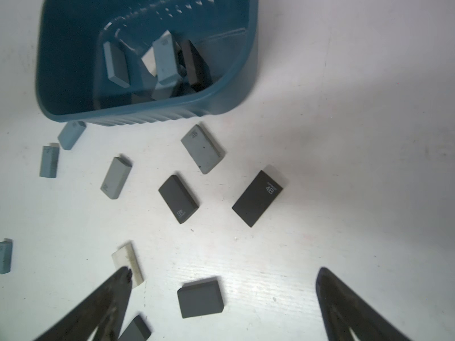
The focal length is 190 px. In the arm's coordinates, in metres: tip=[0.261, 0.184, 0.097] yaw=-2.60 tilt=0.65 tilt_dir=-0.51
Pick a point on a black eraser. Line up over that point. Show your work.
Black eraser: pixel (200, 297)
Going straight down, the gripper lands at: (255, 235)
Offset right in the image ≈ -0.054 m
Offset up in the image ≈ -0.060 m
Image right, in the arm's axes = (cos(yaw), sin(yaw)) = (cos(-2.60), sin(-2.60)) = (-0.857, -0.516)
Image up, in the arm's axes = (-sin(yaw), cos(yaw)) = (0.516, -0.857)
Move = offset right × image right + offset up × image up = -0.054 × (-0.857, -0.516) + (-0.060) × (0.516, -0.857) = (0.015, 0.079) m
Goal = tip + move = (0.261, 0.184) + (0.015, 0.079) = (0.276, 0.263) m
Distance to move = √(0.015² + 0.079²) = 0.080 m
Lined up already (within 0.02 m)? 0.080 ≥ 0.02, so no
